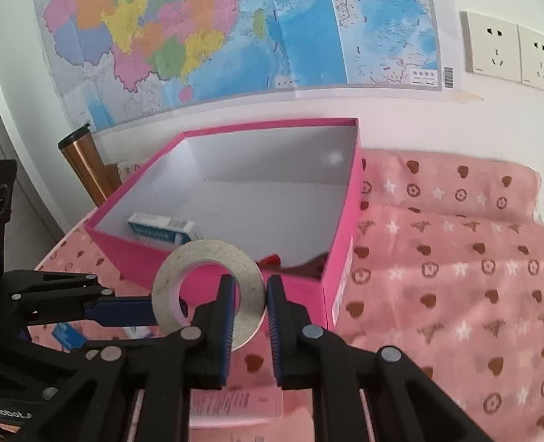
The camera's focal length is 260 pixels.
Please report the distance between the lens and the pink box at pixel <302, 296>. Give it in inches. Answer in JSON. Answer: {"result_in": 6.3}
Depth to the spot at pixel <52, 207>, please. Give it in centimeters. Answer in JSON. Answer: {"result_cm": 109.0}
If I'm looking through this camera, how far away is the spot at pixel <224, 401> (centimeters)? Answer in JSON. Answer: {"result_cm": 16.4}
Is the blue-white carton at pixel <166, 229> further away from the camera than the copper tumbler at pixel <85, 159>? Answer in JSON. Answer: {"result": false}
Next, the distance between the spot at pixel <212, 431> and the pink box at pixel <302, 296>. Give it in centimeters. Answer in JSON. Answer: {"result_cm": 12.9}
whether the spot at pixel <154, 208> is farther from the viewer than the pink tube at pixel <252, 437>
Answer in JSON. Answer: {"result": true}
